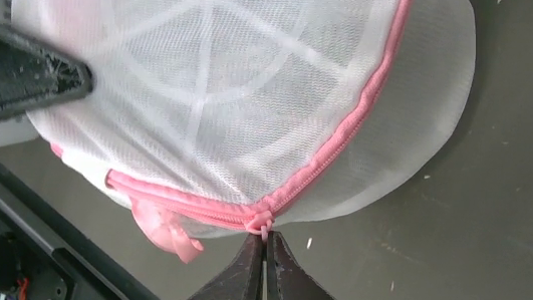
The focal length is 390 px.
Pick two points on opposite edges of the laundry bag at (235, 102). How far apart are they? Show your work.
Real size ≈ 20.3 cm
Endpoints: (74, 102), (465, 102)
Apparent size = 465 - 74 = 391 px
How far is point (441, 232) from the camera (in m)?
0.234
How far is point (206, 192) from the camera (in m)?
0.145
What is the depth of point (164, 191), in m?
0.146
